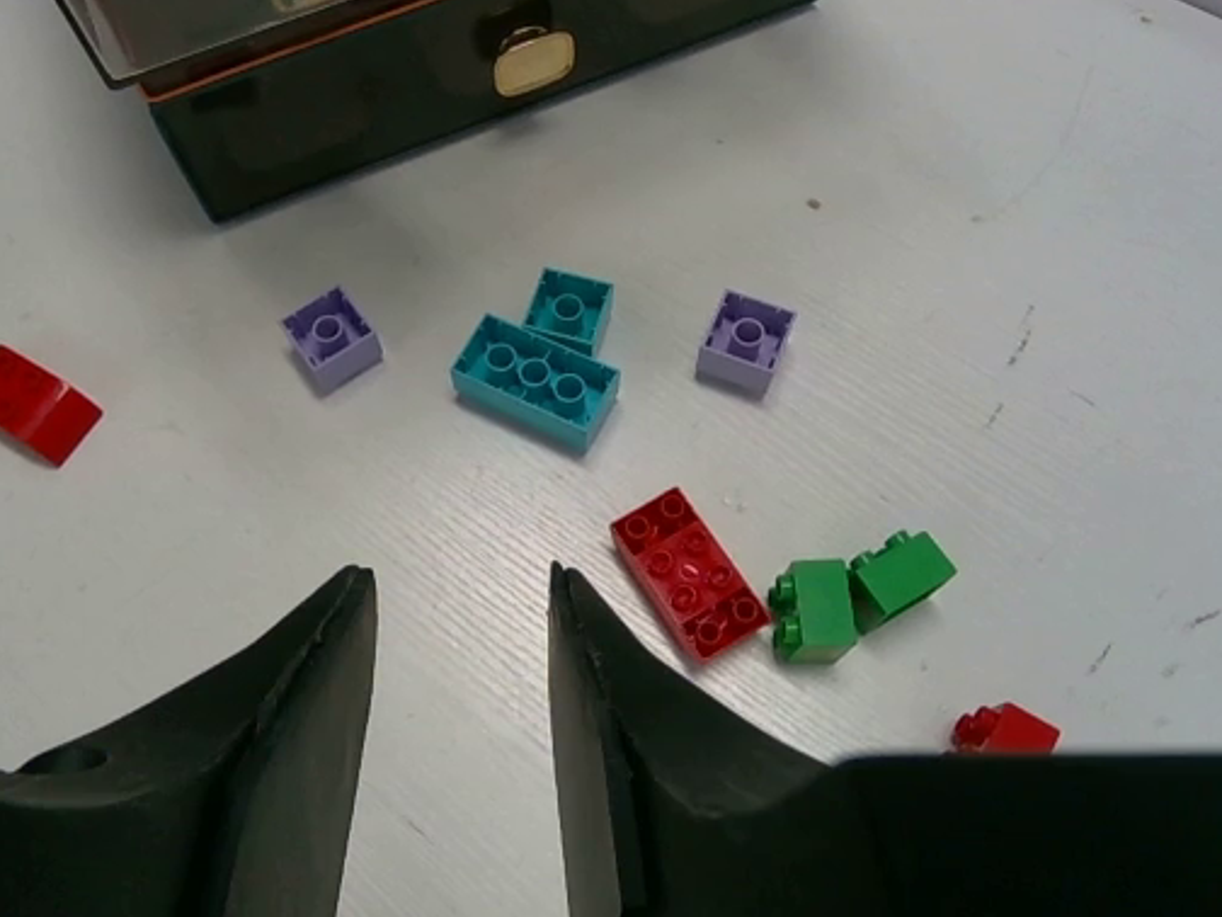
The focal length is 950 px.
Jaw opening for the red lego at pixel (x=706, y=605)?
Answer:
3cm
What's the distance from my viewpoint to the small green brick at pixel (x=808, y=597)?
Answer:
34cm
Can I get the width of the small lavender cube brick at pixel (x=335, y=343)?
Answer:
3cm
